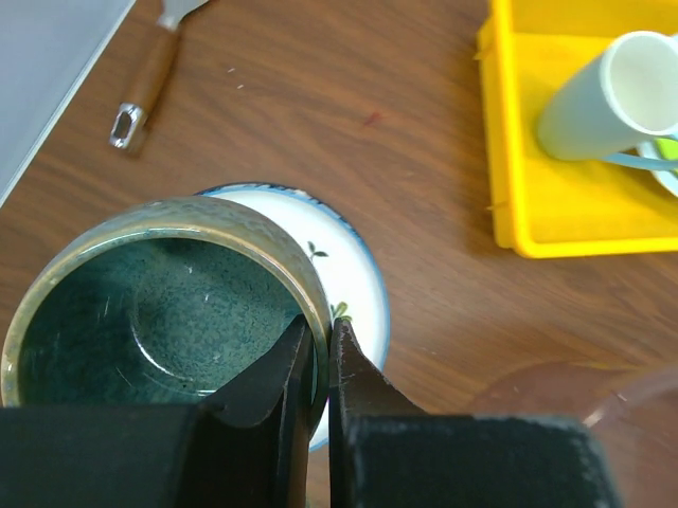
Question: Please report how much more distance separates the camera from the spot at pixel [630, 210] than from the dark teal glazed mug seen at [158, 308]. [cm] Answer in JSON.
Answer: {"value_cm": 25.8}

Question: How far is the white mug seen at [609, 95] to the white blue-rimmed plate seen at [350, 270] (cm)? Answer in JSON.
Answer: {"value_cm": 23.5}

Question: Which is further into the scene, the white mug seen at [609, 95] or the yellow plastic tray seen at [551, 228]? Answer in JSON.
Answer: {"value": "yellow plastic tray"}

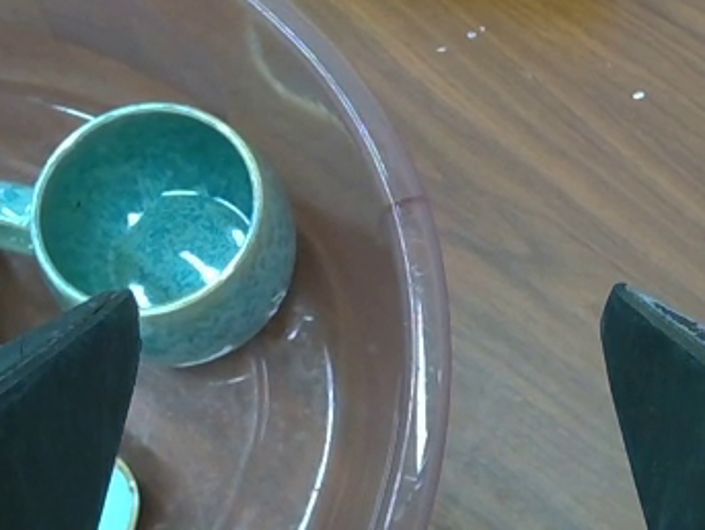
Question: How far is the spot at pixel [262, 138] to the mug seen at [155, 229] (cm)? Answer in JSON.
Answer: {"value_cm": 9.2}

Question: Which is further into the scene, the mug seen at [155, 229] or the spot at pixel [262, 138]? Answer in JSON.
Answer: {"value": "mug seen at [155, 229]"}

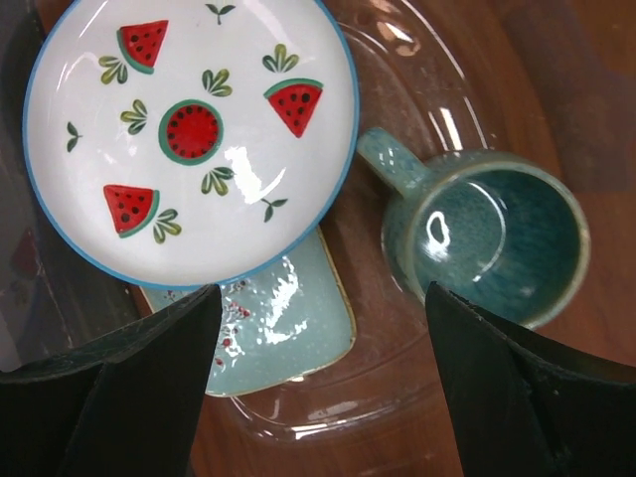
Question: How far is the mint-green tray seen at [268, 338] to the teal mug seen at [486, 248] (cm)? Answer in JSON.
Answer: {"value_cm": 16.9}

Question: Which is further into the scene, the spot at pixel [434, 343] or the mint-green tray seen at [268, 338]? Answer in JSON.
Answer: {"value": "mint-green tray seen at [268, 338]"}

